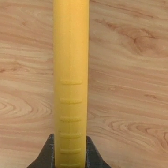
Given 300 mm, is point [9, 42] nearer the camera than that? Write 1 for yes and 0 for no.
0
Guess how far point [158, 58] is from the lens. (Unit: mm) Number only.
597
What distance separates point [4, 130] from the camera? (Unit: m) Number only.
0.510
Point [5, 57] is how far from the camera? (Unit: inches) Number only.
20.9
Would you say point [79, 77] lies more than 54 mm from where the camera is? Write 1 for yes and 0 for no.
1
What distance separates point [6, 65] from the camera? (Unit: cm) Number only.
52.9
